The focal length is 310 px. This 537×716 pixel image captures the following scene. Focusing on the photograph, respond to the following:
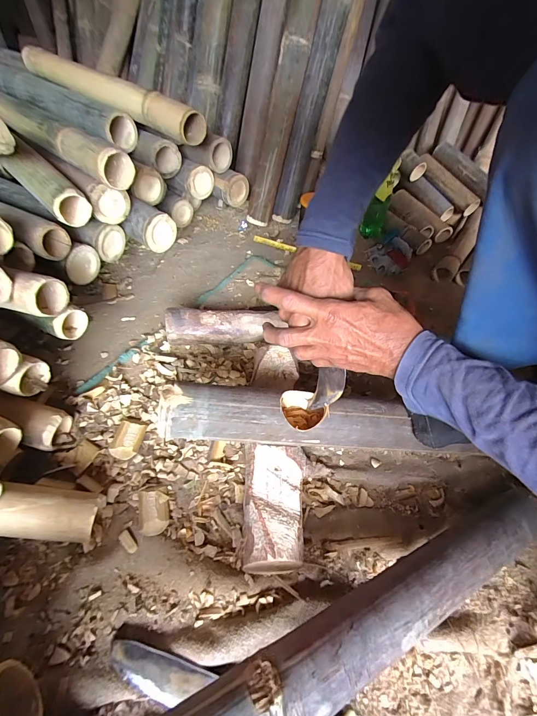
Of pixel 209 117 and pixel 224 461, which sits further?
pixel 209 117

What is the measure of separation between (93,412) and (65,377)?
100 millimetres

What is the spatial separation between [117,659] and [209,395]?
283 mm

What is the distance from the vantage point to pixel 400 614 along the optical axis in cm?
28.8

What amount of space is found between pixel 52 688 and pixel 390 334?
0.475m

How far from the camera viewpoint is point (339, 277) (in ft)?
1.130

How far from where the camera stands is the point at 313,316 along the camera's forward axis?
0.330 meters

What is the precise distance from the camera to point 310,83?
0.721 m

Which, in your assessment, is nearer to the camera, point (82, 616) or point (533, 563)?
point (82, 616)

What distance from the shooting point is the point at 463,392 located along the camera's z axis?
10.73 inches

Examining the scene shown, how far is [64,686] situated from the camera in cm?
30.1

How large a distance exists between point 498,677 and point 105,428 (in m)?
0.566

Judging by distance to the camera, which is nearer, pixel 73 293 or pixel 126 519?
pixel 126 519

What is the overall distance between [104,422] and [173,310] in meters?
0.213

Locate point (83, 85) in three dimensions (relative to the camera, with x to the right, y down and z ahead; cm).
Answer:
(-41.5, -61.3, 70.1)

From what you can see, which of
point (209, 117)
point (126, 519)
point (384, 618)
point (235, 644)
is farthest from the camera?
point (209, 117)

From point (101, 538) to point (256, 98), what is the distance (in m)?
0.988

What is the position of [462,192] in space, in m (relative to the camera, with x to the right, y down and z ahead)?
(0.540, -0.461, 0.868)

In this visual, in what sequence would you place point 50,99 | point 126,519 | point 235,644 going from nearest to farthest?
point 235,644, point 126,519, point 50,99

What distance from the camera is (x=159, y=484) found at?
0.428m

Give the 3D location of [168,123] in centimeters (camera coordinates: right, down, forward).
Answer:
(-18.2, -42.8, 56.8)

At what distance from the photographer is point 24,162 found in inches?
20.50

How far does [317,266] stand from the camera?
33.6 cm
